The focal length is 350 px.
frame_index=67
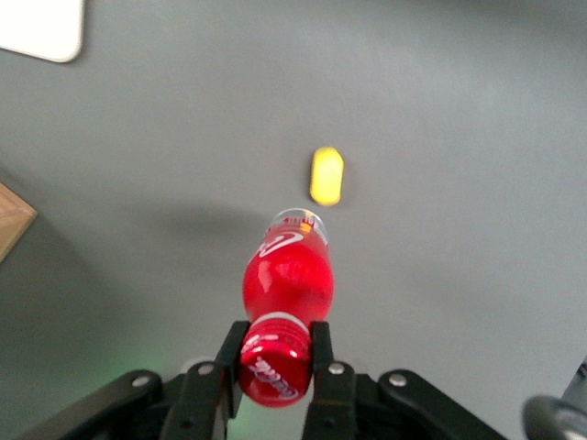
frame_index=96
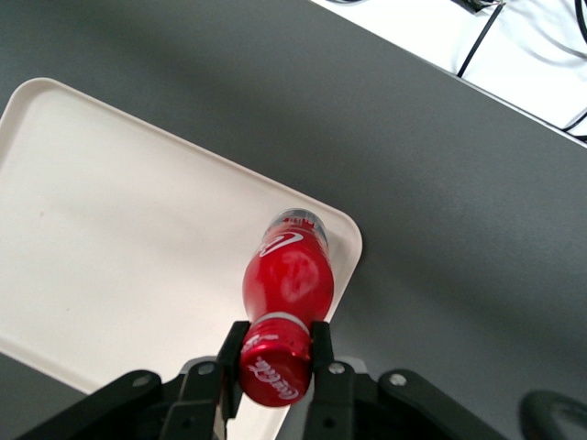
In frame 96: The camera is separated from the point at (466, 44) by 0.354 meters.
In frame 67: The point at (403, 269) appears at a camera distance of 0.593 meters.
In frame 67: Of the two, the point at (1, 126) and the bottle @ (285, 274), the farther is the point at (1, 126).
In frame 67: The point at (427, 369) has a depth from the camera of 0.645 meters.
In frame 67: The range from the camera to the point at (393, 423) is 0.095 meters.
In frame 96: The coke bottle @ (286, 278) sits 0.164 meters from the camera.
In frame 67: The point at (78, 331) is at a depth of 0.631 meters.
